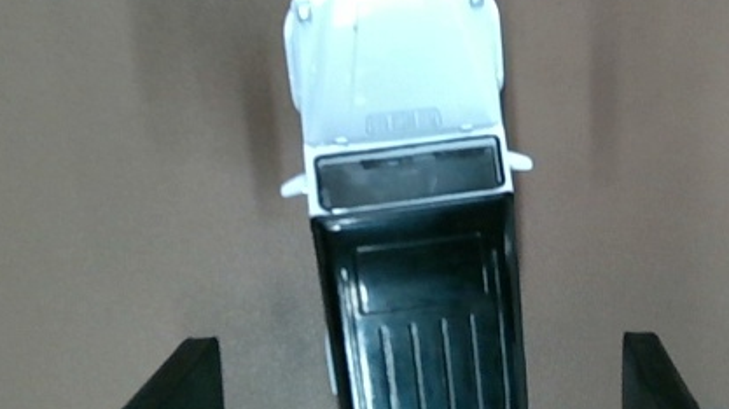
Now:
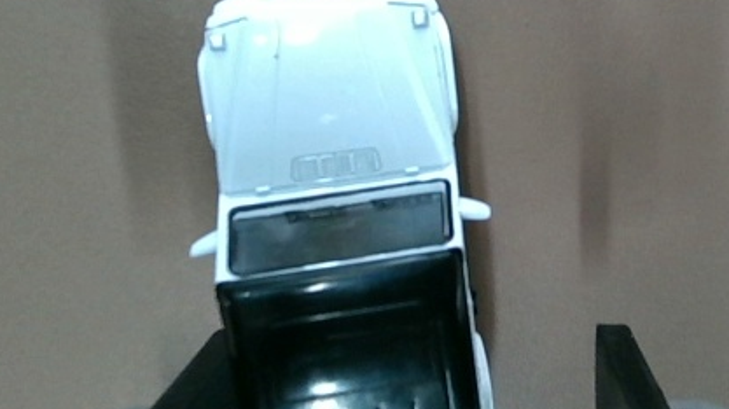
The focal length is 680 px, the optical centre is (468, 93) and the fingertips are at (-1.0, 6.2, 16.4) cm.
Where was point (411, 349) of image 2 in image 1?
[469, 273]
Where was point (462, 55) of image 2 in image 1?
[501, 27]
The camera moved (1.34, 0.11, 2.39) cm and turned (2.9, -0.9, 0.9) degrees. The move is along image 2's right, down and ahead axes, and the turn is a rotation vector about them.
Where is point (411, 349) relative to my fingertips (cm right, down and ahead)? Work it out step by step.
Same point in image 1: (469, 273)
Lens distortion: small
Corrected for the turn = (469, 273) rotated by (-2.9, 0.9, -0.9) degrees = (483, 310)
Disparity in x = 483 − 411 = 72 px
Pixels from centre = 483 − 468 = 15 px
Depth = (focal length × move right − pixels from centre × move ahead) ÷ disparity = (680 × 1.34 − 15 × 2.39) ÷ 72 = (911.2 − 35.85) ÷ 72 = 875.35 ÷ 72 = 12.2 cm
Right of the camera = (x − centre x) × depth ÷ focal length = (411 − 468) × 12.2 ÷ 680 = -1.0 cm
Down from the camera = (y − centre y) × depth ÷ focal length = (349 − 93) × 12.2 ÷ 680 = 4.6 cm
Offset = (right, down, depth) − fingertips = (-1.0, 4.6, 12.2) − (-1.0, 6.2, 16.4) = (0.0, -1.6, -4.2) cm
Would closing now pinch that exact spot? no
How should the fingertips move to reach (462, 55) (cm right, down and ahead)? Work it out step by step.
Same point in image 1: (501, 27)
Lens distortion: small
Corrected for the turn = (501, 27) rotated by (-2.9, 0.9, -0.9) degrees = (511, 61)
Disparity in x = 511 − 462 = 49 px
Pixels from centre = 511 − 468 = 43 px
Depth = (focal length × move right − pixels from centre × move ahead) ÷ disparity = (680 × 1.34 − 43 × 2.39) ÷ 49 = (911.2 − 102.77) ÷ 49 = 808.43 ÷ 49 = 16.5 cm
Right of the camera = (x − centre x) × depth ÷ focal length = (462 − 468) × 16.5 ÷ 680 = -0.1 cm
Down from the camera = (y − centre y) × depth ÷ focal length = (55 − 93) × 16.5 ÷ 680 = -0.9 cm
Offset = (right, down, depth) − fingertips = (-0.1, -0.9, 16.5) − (-1.0, 6.2, 16.4) = (0.9, -7.1, 0.1) cm
Would closing now pinch that exact spot? no
